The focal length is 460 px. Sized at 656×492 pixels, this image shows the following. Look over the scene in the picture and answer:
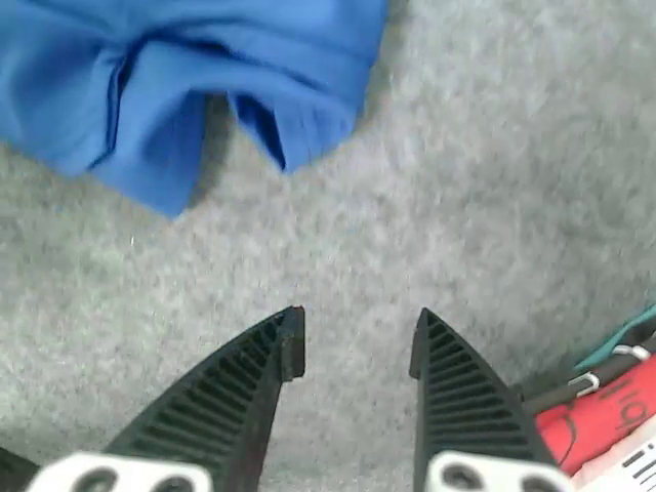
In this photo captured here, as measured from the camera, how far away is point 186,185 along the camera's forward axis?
21.3 centimetres

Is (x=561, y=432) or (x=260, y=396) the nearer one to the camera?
(x=260, y=396)

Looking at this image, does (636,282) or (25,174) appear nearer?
(25,174)

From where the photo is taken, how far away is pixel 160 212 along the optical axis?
0.743 ft

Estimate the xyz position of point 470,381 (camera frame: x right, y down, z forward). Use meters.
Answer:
(0.029, 0.029, 0.100)

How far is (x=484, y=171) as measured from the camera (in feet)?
0.75

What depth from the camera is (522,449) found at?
81 mm

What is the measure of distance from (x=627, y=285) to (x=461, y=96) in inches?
5.51

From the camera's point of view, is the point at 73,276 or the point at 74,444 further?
the point at 74,444

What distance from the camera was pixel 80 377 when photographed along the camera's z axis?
254mm

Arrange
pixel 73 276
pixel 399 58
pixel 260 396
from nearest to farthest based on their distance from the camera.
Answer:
pixel 260 396, pixel 399 58, pixel 73 276

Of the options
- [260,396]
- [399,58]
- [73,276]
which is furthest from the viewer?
[73,276]

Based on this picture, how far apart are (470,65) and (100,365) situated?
0.800 ft

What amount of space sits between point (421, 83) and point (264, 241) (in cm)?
10.7

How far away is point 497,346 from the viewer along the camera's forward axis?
26.1 cm

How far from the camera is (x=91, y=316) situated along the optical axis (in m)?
0.24

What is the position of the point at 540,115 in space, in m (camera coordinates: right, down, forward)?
(0.097, -0.063, 0.222)

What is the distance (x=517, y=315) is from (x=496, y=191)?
0.236 ft

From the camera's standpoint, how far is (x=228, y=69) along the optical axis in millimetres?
173

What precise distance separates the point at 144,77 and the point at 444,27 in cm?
13.0

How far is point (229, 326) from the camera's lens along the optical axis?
0.25 meters

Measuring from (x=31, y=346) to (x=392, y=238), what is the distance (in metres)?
0.20

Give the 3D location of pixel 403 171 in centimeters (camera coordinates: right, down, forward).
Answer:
(3.2, -3.7, 22.7)
